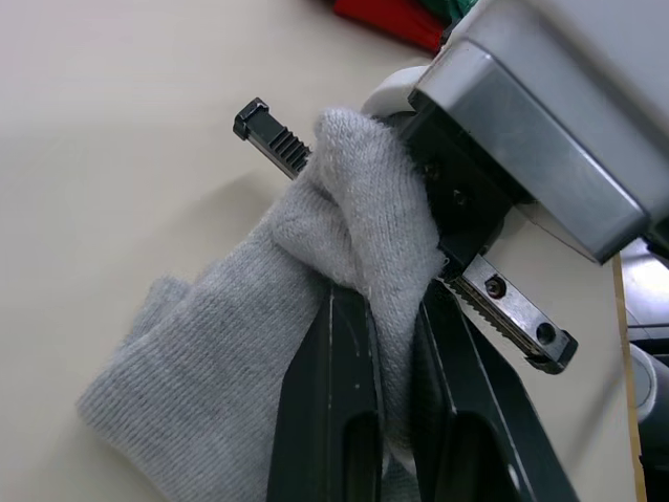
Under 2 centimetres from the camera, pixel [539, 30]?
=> nope
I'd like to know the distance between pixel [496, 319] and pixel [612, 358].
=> 12.9 centimetres
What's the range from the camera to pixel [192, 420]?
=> 8.2 centimetres
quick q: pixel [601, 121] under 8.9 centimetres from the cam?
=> yep
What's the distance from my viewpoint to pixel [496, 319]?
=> 9.9 centimetres
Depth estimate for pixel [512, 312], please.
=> 9.4 centimetres
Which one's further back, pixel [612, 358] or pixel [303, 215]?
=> pixel [612, 358]
